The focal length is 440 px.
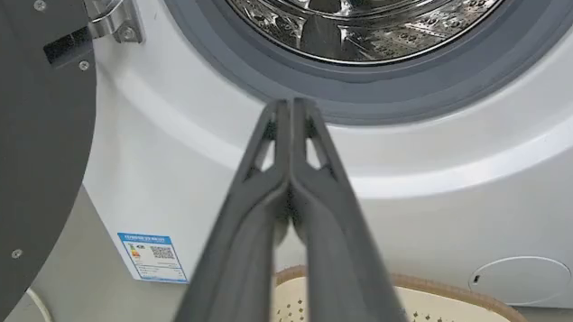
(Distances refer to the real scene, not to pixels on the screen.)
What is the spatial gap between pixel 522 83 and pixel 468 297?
226mm

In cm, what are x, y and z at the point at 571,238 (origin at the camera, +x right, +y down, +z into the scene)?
(29.8, 8.2, 46.5)

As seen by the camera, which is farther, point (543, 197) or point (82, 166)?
point (543, 197)

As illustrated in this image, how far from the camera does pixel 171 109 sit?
1.419ft

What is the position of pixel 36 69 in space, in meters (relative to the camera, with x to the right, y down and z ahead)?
(-0.175, -0.064, 0.304)

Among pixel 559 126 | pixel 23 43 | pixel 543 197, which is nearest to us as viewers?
pixel 23 43

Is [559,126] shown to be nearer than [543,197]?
Yes

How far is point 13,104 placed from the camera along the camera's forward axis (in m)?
0.300

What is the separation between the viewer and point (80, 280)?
699 millimetres

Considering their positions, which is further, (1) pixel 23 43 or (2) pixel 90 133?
(2) pixel 90 133

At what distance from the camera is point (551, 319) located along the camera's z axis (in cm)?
59.3

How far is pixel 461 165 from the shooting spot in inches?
17.00

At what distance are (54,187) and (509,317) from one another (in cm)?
43.3

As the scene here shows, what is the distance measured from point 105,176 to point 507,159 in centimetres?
41.5

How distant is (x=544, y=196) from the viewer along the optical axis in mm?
424

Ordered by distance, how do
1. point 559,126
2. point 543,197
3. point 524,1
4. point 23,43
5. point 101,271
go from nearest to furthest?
1. point 23,43
2. point 524,1
3. point 559,126
4. point 543,197
5. point 101,271

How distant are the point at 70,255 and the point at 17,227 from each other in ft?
1.369

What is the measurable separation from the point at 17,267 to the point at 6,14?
20.1 cm

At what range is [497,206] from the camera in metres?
0.442

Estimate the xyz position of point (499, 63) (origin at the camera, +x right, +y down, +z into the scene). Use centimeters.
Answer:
(17.5, -7.9, 34.9)

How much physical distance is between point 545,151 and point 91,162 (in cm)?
45.0

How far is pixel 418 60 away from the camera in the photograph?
436 mm

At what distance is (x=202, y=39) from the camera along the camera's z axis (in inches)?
14.53
